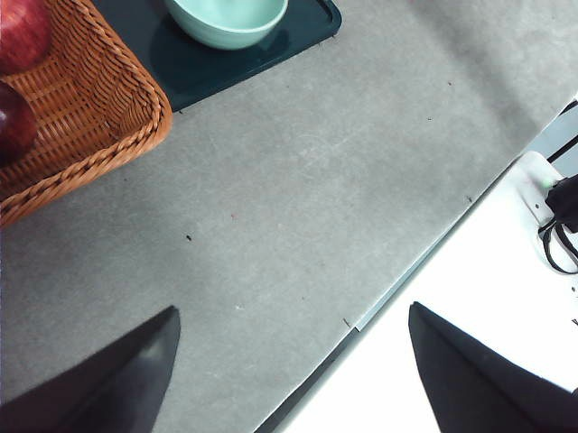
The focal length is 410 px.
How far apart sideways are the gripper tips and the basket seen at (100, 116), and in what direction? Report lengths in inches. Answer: 6.5 in left.
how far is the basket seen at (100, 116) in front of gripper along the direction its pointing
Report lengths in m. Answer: Approximately 0.248 m.
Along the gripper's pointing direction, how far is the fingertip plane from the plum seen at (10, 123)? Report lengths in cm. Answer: Approximately 16.9 cm.
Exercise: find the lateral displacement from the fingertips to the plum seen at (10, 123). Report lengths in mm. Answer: 188 mm left.
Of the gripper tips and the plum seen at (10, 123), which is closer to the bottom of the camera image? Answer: The gripper tips.
